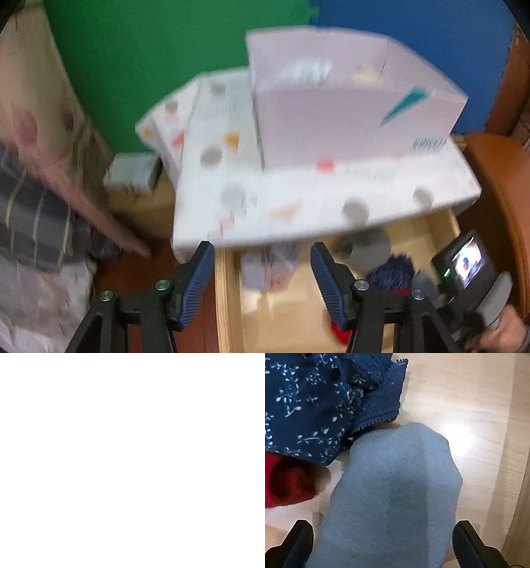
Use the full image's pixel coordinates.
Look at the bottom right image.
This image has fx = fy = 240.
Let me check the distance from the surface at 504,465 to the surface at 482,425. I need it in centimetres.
Best guess: 3.1 cm.

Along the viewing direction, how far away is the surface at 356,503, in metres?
Looks like 0.104 m.

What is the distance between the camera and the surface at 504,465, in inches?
Around 5.9 in.

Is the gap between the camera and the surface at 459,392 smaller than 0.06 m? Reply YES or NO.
NO

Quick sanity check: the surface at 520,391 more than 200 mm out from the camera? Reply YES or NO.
NO

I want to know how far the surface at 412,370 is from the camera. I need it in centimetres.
I'd say 13.9 cm.

